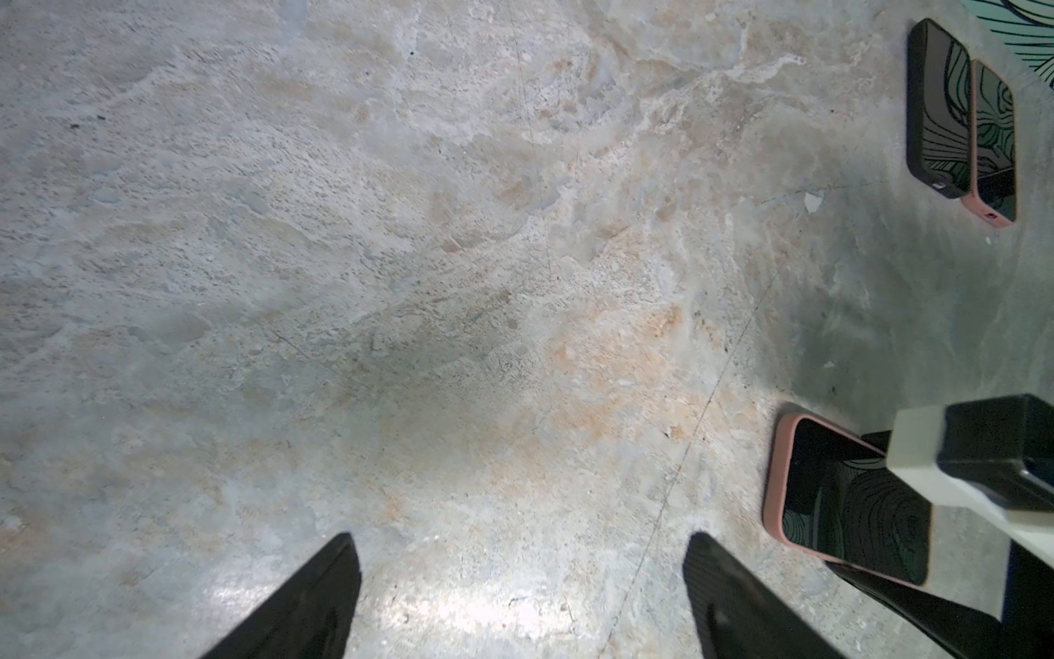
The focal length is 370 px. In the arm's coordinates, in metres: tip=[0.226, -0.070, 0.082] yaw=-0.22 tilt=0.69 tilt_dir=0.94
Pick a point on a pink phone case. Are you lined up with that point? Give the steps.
Pink phone case: at (788, 424)
Where the gripper would land, going straight down: (461, 487)
Gap right in the image ≈ 0.205 m
Gap up in the image ≈ 0.022 m
Image right, in the arm's axes = (cos(yaw), sin(yaw)) = (cos(-0.22), sin(-0.22)) = (0.976, -0.218)
Image up, in the arm's axes = (-sin(yaw), cos(yaw)) = (0.218, 0.976)
Move = gap right × image right + gap up × image up = 0.205 × (0.976, -0.218) + 0.022 × (0.218, 0.976) = (0.205, -0.023) m
Goal = tip + move = (0.226, -0.070) + (0.205, -0.023) = (0.431, -0.093) m
Distance to move = √(0.205² + (-0.023)²) = 0.206 m
Lined up (within 0.02 m)? 0.206 ≥ 0.02, so no
